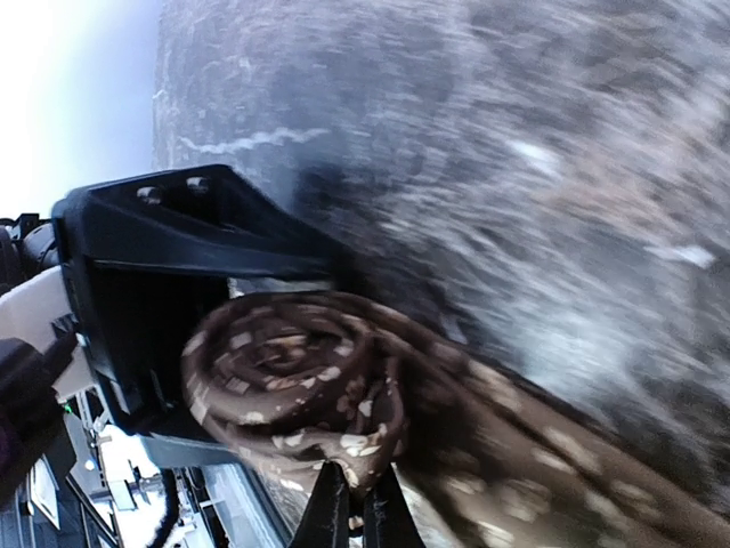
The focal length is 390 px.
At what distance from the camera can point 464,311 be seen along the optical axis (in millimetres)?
80

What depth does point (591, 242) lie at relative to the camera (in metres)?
0.05

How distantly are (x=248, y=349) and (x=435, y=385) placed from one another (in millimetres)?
48

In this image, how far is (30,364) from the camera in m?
0.09

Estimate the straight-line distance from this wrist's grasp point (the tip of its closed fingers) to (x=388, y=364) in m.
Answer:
0.03

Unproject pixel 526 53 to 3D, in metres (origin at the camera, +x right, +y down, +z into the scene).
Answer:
(0.030, -0.039, 0.056)

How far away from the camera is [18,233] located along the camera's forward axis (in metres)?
0.18

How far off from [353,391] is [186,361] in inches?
1.78

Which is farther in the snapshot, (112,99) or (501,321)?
(112,99)

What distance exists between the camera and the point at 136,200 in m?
0.10

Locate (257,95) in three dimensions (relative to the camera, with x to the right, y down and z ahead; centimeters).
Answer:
(-4.3, -7.9, 15.6)

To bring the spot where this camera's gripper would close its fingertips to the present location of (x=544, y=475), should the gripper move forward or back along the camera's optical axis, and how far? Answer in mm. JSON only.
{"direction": "back", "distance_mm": 29}

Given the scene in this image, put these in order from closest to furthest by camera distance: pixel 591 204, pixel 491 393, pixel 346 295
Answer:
pixel 591 204
pixel 491 393
pixel 346 295

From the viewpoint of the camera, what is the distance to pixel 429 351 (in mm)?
89

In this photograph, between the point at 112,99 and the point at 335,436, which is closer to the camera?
the point at 335,436

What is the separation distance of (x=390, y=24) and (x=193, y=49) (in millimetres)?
249

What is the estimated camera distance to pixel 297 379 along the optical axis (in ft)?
0.29

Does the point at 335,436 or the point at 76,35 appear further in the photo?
the point at 76,35

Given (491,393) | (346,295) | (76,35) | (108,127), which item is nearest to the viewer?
(491,393)

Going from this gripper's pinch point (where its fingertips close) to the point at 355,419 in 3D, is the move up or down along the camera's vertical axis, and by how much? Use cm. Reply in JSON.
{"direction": "up", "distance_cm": 1.9}

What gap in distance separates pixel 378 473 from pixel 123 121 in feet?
2.18

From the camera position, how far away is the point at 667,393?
45 millimetres

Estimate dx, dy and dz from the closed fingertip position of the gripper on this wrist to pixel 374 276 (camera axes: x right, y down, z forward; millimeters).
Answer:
(5, -51, 11)

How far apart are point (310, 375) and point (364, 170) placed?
0.177 feet

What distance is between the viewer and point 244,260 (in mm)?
95

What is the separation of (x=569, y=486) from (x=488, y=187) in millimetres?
60

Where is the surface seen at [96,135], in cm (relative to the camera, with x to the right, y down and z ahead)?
(-42.6, -23.0, 52.0)
